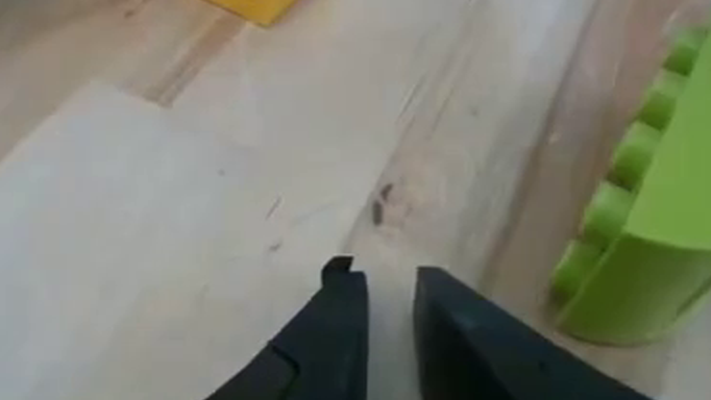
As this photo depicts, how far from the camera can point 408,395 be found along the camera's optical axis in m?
0.104

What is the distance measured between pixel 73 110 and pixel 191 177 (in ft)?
0.103

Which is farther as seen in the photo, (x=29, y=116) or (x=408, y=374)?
(x=29, y=116)

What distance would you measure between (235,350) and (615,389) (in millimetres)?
62

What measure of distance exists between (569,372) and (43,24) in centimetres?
13.8

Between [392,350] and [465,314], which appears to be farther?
[392,350]

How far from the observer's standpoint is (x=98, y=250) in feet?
0.374

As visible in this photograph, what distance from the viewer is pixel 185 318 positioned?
10.7 cm

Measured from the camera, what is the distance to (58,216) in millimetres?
118

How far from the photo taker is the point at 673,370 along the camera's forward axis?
11.0 cm

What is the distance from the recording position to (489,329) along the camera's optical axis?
0.264 ft

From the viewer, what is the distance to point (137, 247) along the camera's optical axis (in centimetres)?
11.5

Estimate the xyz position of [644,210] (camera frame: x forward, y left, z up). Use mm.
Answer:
(92, -42, -2)

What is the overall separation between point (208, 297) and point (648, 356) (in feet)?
0.259

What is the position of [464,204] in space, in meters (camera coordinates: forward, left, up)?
(0.124, -0.021, -0.001)

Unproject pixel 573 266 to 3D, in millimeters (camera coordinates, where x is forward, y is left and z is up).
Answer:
(106, -37, -11)

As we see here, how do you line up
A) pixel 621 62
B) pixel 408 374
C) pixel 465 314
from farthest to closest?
pixel 621 62 > pixel 408 374 > pixel 465 314

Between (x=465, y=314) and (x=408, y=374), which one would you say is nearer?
(x=465, y=314)

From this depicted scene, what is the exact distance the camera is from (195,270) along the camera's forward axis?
112mm

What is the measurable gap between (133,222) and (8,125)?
0.037 meters

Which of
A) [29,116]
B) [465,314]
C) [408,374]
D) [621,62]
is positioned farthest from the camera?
[621,62]

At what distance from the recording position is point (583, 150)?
0.136 meters

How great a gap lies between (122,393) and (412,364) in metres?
0.048
